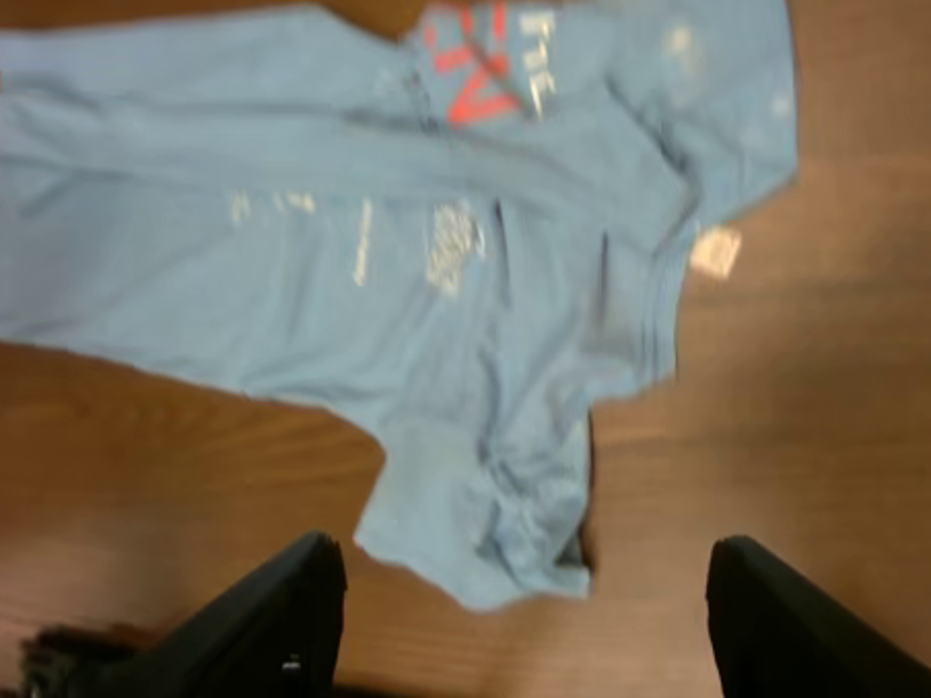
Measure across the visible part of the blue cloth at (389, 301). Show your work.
True size ≈ 38.8 cm
Edges: (361, 34), (418, 572)
Size in pixels = sqrt((418 - 361)^2 + (572 - 34)^2) = 541 px
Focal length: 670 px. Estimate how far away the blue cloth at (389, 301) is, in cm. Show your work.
Depth = focal length * true size / size in pixels = 670 * 38.8 / 541 = 48.1 cm
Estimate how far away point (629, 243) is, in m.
0.43
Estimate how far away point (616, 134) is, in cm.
42.6
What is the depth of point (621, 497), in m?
0.43
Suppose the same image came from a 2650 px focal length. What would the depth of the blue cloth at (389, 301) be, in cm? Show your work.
Depth = focal length * true size / size in pixels = 2650 * 38.8 / 541 = 190.1 cm
